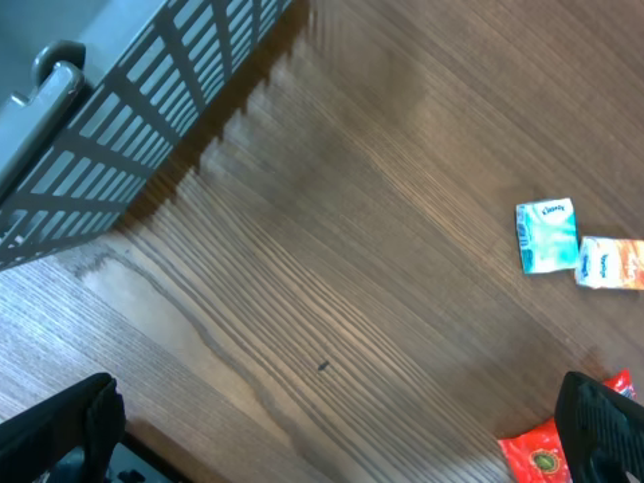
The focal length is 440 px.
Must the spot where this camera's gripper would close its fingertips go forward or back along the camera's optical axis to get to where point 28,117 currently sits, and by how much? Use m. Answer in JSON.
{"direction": "forward", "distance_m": 0.077}

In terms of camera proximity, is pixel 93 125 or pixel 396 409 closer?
pixel 93 125

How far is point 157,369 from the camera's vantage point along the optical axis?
428mm

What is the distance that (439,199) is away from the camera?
1.473ft

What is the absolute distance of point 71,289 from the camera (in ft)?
1.376

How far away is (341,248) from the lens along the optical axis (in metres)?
0.441

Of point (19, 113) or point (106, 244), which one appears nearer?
point (19, 113)

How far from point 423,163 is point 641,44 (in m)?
0.286

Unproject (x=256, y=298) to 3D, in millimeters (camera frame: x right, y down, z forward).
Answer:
(-64, 56, 435)

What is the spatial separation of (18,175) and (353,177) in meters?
0.306

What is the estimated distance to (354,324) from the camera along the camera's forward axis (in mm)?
443

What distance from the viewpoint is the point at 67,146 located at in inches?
8.31

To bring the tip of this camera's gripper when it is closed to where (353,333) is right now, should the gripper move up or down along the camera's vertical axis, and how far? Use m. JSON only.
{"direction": "down", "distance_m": 0.059}

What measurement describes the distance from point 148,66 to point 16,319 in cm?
31.9

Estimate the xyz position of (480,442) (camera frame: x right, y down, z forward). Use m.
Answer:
(0.170, 0.214, 0.455)

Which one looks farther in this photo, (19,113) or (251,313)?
(251,313)

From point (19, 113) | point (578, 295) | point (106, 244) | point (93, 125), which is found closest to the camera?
point (19, 113)

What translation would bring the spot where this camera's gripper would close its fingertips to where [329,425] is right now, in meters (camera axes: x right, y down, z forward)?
(0.005, 0.154, 0.347)

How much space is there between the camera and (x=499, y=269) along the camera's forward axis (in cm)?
45.5

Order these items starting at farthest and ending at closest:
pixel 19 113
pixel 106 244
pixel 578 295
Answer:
1. pixel 578 295
2. pixel 106 244
3. pixel 19 113

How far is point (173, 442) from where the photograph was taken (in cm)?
43.0

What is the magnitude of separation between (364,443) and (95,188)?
0.346 m

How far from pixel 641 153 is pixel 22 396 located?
0.685 meters

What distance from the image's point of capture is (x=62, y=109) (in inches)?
7.13

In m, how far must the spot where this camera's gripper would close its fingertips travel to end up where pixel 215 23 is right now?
0.242

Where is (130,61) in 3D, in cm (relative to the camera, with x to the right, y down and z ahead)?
(-8.9, -8.4, 20.5)
